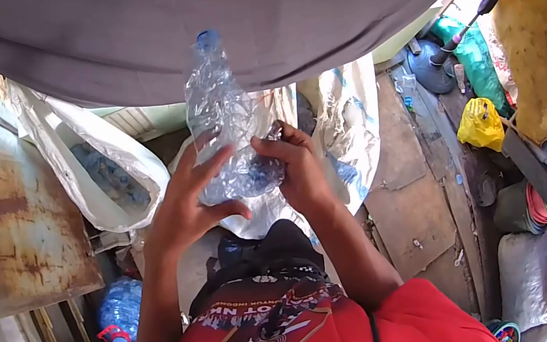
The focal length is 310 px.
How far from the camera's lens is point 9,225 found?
64.5cm

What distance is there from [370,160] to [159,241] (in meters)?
1.177

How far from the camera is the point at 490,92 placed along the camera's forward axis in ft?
5.505

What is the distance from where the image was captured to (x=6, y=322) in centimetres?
60.3

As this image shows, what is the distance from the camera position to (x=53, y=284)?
2.513ft

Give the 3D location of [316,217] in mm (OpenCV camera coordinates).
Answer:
(56, 59, 391)

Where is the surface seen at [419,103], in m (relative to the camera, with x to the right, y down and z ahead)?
(0.957, -0.401, 1.790)

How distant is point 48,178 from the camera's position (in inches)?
39.74

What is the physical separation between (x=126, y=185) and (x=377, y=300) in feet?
3.550

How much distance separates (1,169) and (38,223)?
9.43 inches

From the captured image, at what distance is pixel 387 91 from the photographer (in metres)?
1.677

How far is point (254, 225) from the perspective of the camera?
4.437 ft

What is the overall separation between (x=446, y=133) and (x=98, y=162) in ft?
6.411

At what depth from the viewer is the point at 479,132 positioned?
1.625 metres

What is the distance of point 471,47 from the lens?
1.655 metres

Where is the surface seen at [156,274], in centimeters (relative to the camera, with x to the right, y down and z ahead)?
(-14.2, 13.5, 35.5)

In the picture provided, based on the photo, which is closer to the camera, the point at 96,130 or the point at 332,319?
the point at 332,319

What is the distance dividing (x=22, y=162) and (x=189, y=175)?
0.926 metres

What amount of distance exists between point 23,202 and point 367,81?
51.48 inches
